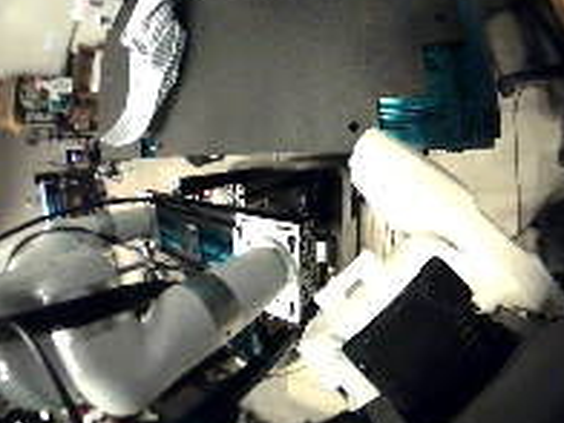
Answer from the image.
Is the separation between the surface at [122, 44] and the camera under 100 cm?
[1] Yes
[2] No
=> 1
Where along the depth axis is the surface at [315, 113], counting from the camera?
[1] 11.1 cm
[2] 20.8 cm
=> 2
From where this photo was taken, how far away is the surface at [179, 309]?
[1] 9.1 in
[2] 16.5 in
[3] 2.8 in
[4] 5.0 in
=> 1
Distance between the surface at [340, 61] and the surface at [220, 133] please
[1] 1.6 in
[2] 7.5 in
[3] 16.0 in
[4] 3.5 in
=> 2
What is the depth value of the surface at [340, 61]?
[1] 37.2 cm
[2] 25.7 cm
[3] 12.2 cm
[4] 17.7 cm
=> 4
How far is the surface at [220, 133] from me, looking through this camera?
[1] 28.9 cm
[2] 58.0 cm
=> 1
